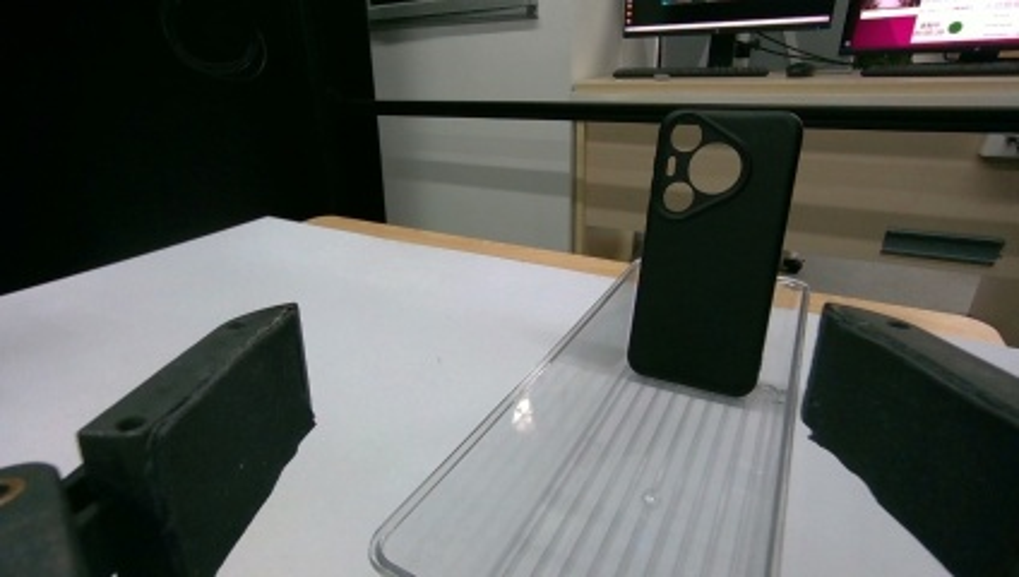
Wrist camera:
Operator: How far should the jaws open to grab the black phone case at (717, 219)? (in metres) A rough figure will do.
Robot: I'd put it at 0.08 metres.
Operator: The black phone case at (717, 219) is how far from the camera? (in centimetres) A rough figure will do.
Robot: That's 30 centimetres.
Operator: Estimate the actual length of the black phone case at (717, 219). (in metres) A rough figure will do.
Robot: Probably 0.16 metres.
